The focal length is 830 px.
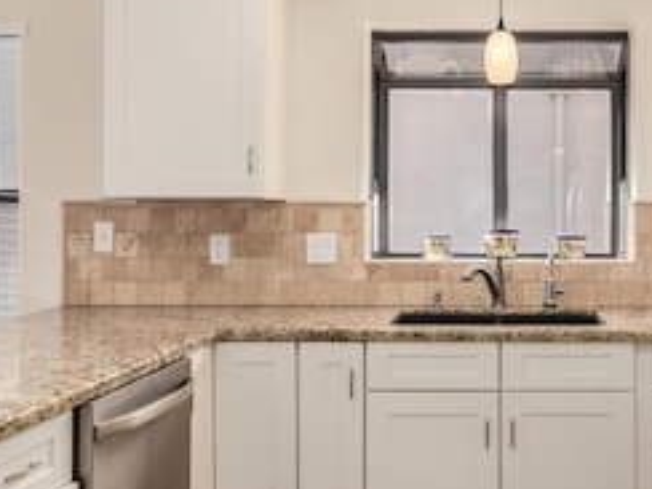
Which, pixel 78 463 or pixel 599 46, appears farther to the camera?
pixel 599 46

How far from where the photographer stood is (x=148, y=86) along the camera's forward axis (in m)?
3.21

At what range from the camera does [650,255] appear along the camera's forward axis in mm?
3175

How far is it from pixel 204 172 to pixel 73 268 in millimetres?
802

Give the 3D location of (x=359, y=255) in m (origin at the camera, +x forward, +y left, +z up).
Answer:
(3.42, -0.15, -0.04)

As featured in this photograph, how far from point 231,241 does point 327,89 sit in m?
0.73

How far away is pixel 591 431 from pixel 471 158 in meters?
1.31

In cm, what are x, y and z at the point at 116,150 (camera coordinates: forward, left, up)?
(325, 73, 35)

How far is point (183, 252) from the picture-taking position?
11.7ft

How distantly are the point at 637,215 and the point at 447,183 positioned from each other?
81 cm

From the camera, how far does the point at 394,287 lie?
3.39m

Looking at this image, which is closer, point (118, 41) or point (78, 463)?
point (78, 463)

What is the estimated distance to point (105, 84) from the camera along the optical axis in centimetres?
324

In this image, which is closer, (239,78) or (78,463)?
(78,463)

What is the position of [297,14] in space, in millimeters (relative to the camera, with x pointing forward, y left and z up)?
(3469, 97, 946)

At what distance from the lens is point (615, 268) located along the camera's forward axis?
126 inches

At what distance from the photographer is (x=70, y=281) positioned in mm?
3653

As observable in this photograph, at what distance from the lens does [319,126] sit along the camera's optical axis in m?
3.46

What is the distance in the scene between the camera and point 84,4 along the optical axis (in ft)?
11.8

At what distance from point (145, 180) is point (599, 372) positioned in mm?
1766

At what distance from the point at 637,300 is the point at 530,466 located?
2.90ft
